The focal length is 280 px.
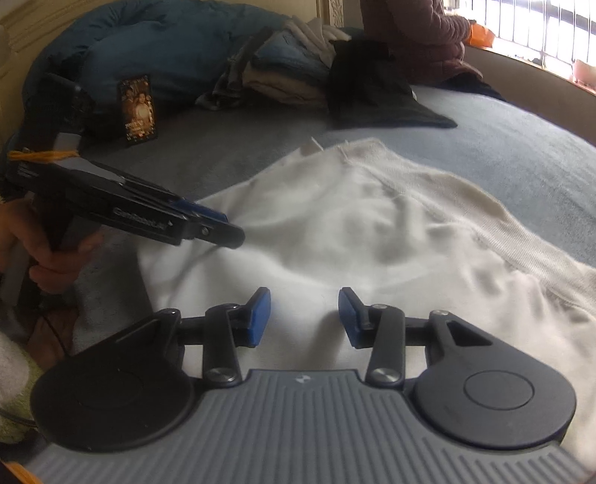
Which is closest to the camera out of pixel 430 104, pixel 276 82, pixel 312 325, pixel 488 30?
pixel 312 325

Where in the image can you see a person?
[421, 37]

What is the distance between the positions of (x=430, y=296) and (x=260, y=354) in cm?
12.2

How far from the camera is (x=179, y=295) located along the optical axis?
17.4 centimetres

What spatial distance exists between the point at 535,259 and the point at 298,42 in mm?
591

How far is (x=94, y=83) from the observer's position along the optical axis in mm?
437

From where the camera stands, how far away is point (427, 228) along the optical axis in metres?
0.232

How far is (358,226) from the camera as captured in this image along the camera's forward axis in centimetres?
23.7

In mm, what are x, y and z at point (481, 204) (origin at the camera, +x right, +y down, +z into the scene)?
(189, -29, 254)

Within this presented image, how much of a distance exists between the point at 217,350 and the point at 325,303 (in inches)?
4.18

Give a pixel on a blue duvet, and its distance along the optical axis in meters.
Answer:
(168,45), 0.527 meters

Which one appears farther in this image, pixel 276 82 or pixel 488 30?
pixel 488 30

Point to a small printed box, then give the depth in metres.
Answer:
[139, 108], 0.485 metres

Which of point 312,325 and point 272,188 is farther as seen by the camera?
point 272,188

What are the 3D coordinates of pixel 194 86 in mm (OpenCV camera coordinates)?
(-266, -351, 569)

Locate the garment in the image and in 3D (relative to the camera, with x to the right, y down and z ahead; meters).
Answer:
(373, 231), at (0.058, -0.001, 0.233)

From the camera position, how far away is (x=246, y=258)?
20.6 centimetres

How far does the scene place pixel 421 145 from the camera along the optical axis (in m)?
0.390

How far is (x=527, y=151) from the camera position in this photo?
378 mm

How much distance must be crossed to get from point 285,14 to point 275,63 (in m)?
1.001

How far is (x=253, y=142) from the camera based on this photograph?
433mm
